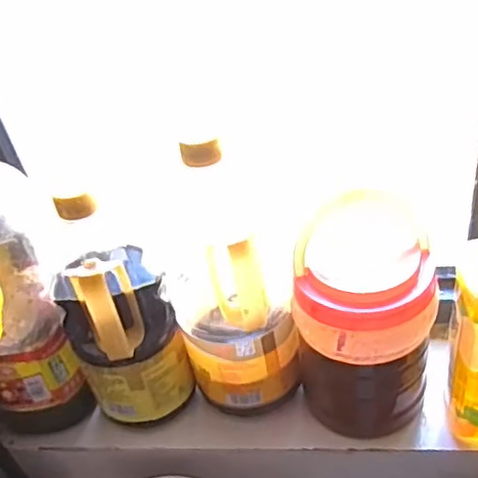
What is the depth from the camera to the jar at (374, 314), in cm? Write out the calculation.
Edge pixels: (365, 188), (365, 438)
True size across the line of sight ≈ 23.1 cm
Apparent size = 438 − 188 = 250 px
Focal length ≈ 620 px
Depth = focal length × true size / apparent size = 620 × 23.1 / 250 = 57.3 cm
